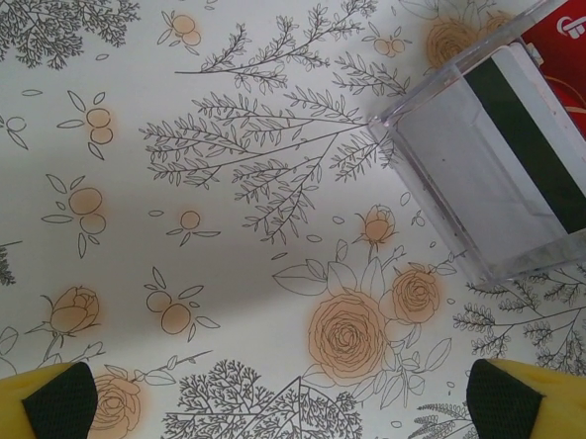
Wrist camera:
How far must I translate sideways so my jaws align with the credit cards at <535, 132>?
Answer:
Right by 111 millimetres.
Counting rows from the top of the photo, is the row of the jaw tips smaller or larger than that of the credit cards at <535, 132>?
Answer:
Larger.
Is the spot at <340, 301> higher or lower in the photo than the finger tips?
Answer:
Higher.
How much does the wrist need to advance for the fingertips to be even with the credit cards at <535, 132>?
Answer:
99 millimetres.
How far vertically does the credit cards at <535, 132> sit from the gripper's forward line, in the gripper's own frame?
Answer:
Up by 41 millimetres.
